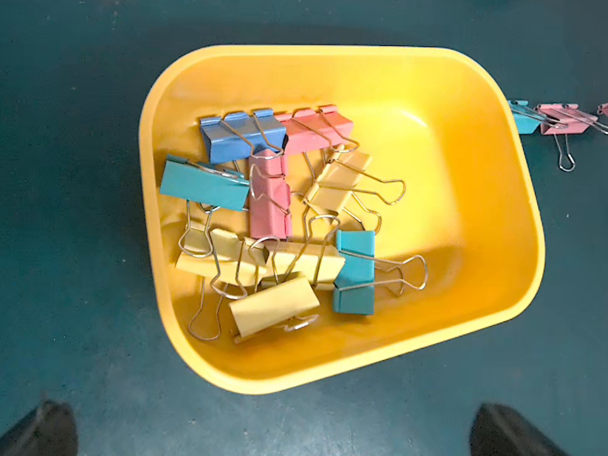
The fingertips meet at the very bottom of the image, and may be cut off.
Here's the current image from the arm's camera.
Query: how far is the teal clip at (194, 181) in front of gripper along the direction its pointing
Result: 15.5 centimeters
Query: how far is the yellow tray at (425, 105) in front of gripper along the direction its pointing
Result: 24.7 centimeters
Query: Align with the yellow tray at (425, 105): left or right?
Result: right
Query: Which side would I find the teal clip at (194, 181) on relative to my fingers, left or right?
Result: left
